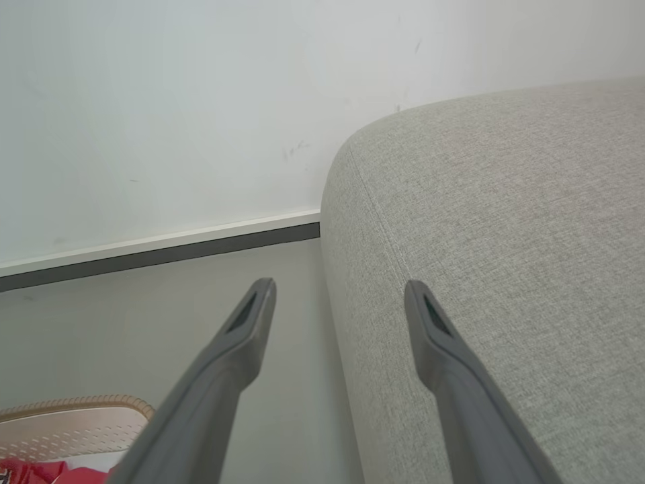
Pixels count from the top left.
Question: Which object, the surface at <177, 412> or the surface at <545, 27>, has more distance to the camera?
Answer: The surface at <545, 27>

Question: Is the surface at <582, 463> in front of the surface at <78, 39>, as seen from the camera?
Answer: Yes

Question: What distance is the surface at <584, 298> from the camera at?
Answer: 0.136 m

Question: Depth of the surface at <464, 195> minus depth of the surface at <615, 369>?
Answer: 0.097 m

